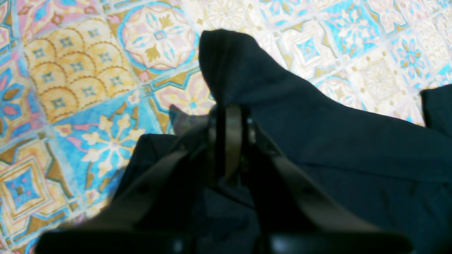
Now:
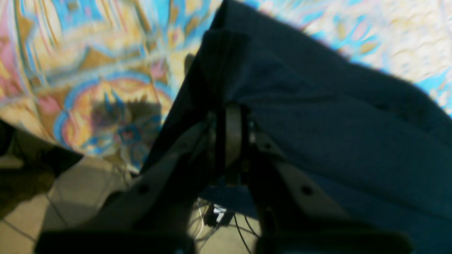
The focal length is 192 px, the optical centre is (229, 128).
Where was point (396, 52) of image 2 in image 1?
hidden
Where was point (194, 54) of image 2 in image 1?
[104, 206]
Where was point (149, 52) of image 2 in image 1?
[71, 212]
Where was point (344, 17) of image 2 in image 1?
hidden
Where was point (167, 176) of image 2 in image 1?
on the gripper
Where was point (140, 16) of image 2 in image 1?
[63, 190]
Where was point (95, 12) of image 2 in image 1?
[30, 195]
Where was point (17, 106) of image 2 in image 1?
out of view
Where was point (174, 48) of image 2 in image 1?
[89, 205]
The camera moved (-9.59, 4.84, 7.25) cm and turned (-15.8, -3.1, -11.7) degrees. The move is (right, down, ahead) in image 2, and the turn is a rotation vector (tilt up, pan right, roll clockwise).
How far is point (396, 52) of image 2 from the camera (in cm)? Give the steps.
Match in image 1: hidden, so can't triangulate
Estimated depth ≈ 15.9 cm
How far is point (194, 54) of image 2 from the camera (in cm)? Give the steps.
Match in image 1: (104, 206)
Lens distortion: small
Without the rotation = (104, 206) rotated by (15.8, 3.1, 11.7) degrees = (117, 125)
Disparity in x = 117 − 194 = -77 px
Pixels from centre = 117 − 229 = -112 px
Depth = (focal length × move right − pixels from centre × move ahead) / disparity = (192 × (-9.59) − (-112) × 7.25) / (-77) = (-1841.28 − (-812)) / (-77) = -1029.28 / (-77) = 13.4 cm
